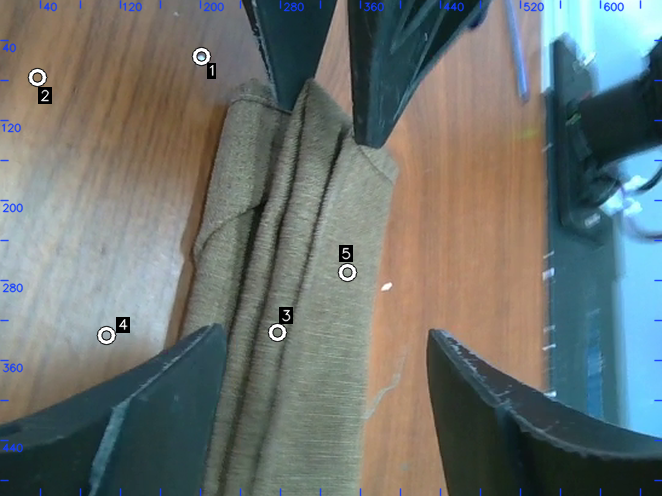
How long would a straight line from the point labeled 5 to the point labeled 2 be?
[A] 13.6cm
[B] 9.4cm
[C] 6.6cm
A
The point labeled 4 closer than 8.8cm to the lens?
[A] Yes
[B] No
B
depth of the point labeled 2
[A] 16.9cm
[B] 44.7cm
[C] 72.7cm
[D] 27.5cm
A
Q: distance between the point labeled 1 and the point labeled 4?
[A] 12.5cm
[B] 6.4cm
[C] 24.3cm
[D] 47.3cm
A
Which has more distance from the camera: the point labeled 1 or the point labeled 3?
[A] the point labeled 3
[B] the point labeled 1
B
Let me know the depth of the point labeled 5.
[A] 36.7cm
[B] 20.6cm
B
